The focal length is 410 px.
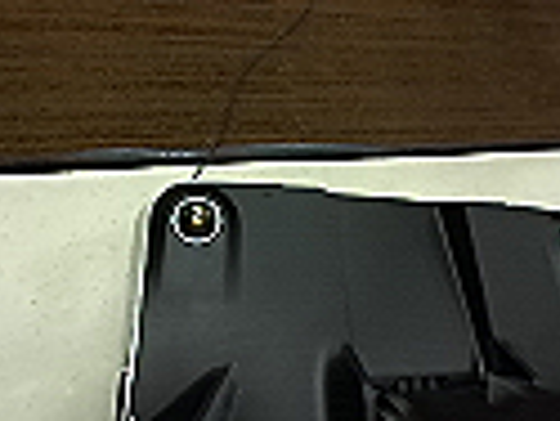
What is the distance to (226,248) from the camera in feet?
1.499

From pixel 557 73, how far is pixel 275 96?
2.707 ft

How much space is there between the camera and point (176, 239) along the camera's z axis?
1.472 ft

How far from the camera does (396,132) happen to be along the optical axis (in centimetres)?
88.1

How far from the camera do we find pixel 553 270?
22.08 inches

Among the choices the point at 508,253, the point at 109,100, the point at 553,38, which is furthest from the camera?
the point at 553,38

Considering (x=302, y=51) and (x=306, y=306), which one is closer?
(x=306, y=306)

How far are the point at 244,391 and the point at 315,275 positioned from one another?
14.4cm

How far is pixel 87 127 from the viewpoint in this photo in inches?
29.82

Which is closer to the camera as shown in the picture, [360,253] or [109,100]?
[360,253]

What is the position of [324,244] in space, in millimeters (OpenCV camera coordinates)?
(54, 40, 482)

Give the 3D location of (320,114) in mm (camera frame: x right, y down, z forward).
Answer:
(87, -206, 867)

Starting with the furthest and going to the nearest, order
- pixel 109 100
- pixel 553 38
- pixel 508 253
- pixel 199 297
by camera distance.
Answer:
pixel 553 38, pixel 109 100, pixel 508 253, pixel 199 297

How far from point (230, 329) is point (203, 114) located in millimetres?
506

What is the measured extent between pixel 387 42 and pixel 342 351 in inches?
31.09

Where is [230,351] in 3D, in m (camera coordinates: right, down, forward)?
(-0.051, 0.146, 0.424)

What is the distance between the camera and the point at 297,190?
497mm

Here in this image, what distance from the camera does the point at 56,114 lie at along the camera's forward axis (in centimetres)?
75.5

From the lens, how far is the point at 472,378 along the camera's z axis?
49.4 cm

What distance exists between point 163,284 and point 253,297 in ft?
0.314

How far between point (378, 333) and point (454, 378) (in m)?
0.113

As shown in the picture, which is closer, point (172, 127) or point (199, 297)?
point (199, 297)

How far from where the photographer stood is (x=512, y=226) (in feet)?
1.849
